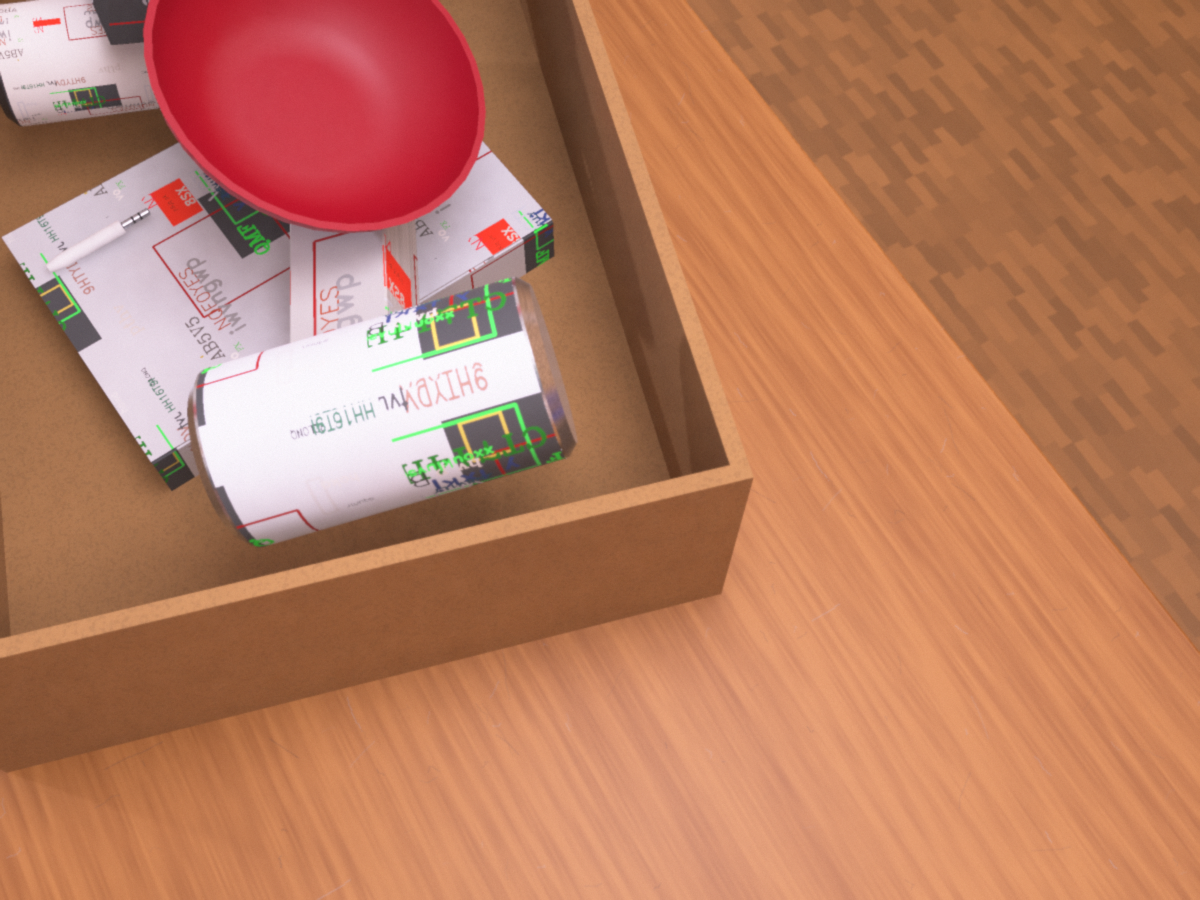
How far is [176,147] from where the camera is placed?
62.4 centimetres

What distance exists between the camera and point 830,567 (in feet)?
1.866

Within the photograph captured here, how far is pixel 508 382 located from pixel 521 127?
0.279m

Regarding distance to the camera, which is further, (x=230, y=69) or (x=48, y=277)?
(x=48, y=277)

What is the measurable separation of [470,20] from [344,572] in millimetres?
375

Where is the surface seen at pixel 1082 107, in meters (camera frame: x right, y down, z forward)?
(0.559, -0.397, 1.521)

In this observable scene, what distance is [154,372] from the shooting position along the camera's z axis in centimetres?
57.1

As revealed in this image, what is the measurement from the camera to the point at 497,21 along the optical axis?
0.699 metres

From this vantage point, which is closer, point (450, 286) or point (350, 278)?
point (350, 278)

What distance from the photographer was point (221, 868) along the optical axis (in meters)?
0.512

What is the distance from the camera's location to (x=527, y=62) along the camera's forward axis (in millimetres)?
686

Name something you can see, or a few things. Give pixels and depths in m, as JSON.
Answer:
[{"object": "plug", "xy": [94, 242], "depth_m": 0.592}, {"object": "bowl", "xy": [320, 104], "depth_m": 0.554}]

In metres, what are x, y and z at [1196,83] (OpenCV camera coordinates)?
(0.699, -0.429, 1.539)

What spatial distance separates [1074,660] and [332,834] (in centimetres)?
31.3

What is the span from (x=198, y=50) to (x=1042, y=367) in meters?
1.050

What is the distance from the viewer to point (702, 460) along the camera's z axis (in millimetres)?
503

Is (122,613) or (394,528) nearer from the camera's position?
(122,613)

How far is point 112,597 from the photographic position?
1.825 feet
